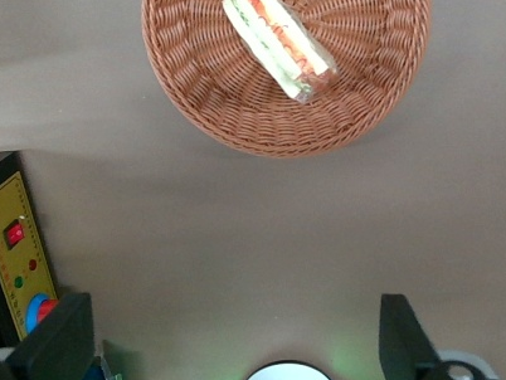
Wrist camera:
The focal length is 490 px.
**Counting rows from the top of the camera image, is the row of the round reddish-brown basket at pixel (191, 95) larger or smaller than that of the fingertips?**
Smaller.

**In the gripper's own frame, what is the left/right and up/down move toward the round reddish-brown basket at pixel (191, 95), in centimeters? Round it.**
Left: 8 centimeters and up: 4 centimeters.

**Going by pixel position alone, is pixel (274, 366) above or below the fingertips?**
Below.

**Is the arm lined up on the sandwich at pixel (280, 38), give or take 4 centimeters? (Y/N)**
N.

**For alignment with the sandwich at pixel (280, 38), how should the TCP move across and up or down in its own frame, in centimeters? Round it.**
Right: 2 centimeters and up: 10 centimeters.

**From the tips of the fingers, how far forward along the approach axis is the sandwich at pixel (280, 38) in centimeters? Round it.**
Around 32 centimeters.

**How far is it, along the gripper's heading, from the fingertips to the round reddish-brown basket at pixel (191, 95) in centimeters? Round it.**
Around 39 centimeters.

